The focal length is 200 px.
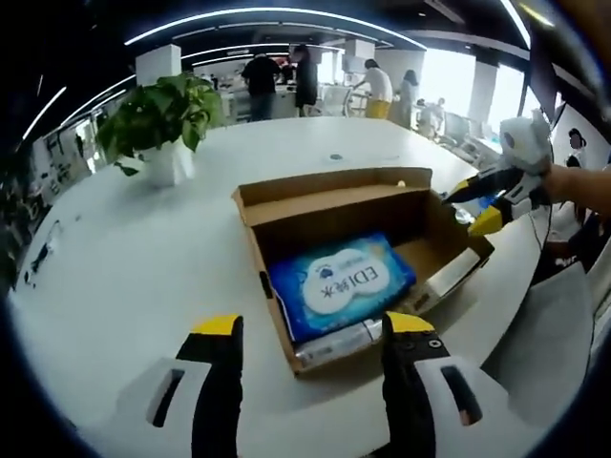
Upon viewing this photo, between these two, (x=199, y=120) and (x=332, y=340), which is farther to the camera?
(x=199, y=120)

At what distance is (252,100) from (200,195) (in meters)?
2.613

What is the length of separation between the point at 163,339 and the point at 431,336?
28.3cm

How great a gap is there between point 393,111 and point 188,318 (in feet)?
14.708

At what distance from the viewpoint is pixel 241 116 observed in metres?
2.568

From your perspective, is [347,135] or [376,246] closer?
[376,246]

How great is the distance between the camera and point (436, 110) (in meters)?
2.994

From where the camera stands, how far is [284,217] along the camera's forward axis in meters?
0.224

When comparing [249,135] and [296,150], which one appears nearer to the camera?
[296,150]

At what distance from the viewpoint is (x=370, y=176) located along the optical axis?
0.427 meters

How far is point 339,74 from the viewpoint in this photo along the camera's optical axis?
117.92 inches

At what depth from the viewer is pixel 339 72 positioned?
9.670ft

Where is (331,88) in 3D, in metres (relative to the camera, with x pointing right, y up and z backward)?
(0.252, 1.850, -2.214)

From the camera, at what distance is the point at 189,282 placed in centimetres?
24.4

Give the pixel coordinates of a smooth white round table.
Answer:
(115, 259)

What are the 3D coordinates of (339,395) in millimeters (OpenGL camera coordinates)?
(28, -175, -154)

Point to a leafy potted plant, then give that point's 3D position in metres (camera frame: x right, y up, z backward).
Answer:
[162, 123], at (-0.329, 0.227, -0.305)

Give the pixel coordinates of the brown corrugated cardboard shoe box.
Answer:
[329,197]

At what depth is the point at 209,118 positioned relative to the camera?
43.3cm

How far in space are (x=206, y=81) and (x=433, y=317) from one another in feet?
2.344
